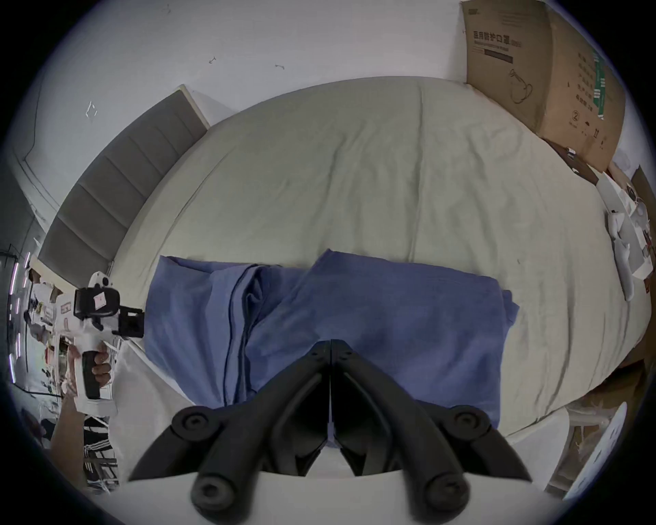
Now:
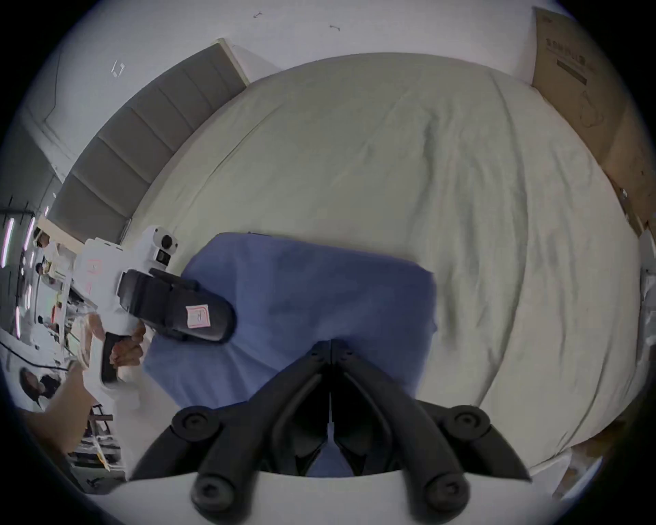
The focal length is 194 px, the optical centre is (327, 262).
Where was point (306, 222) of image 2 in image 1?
[241, 242]
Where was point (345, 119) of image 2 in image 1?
[275, 157]
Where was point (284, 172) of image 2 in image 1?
[228, 208]
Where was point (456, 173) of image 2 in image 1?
[353, 181]
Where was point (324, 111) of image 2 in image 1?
[261, 152]
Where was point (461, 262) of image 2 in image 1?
[348, 248]
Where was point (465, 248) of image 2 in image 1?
[352, 237]
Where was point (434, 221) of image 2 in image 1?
[328, 223]
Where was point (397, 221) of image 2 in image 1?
[300, 229]
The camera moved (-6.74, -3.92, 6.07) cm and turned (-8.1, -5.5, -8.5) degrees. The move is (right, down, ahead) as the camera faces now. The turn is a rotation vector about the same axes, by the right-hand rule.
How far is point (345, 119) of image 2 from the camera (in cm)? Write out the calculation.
Same point in image 1: (275, 157)
Lens distortion: too large to triangulate
Depth ≈ 26.2 cm
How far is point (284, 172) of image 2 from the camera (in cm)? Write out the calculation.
Same point in image 1: (228, 208)
Lens distortion: too large to triangulate
Depth ≈ 24.2 cm
